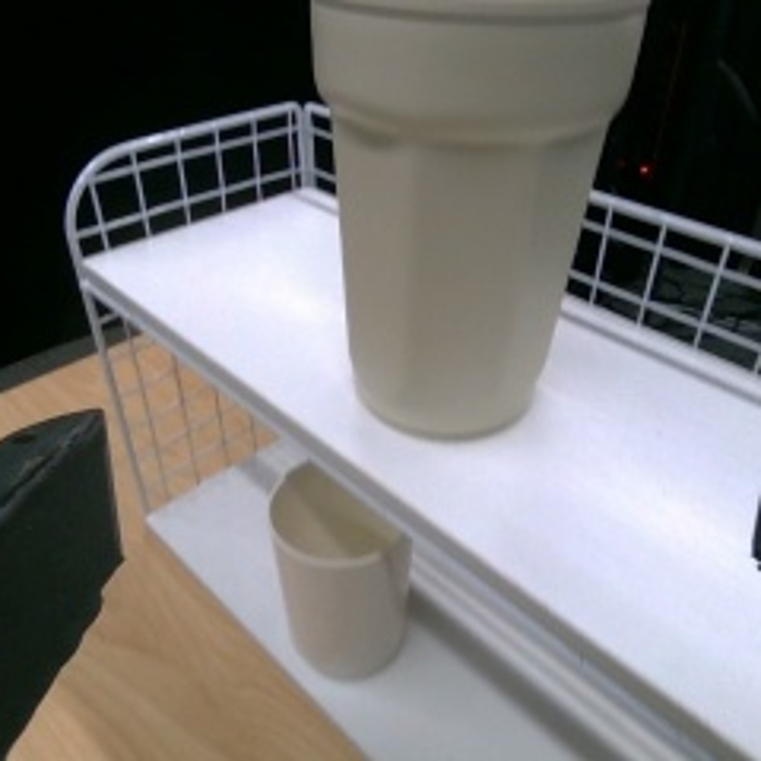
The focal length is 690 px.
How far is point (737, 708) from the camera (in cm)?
17.1
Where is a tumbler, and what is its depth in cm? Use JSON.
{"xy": [470, 204], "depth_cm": 18.5}
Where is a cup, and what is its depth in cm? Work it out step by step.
Pixel: (337, 585)
Opposite edges: (280, 577), (409, 561)
Apparent span = √((409 - 280)² + (577 - 561)²) = 130 px
Actual span ≈ 6.1 cm
Depth = focal length × actual span / apparent span = 690 × 6.1 / 130 = 32.4 cm
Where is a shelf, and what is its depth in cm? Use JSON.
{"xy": [683, 477], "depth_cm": 23.5}
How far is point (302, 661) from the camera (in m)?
0.376
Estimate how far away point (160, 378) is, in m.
0.609
